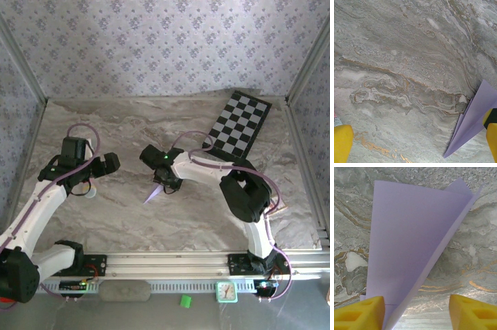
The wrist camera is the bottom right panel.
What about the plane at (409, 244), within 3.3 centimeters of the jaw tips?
no
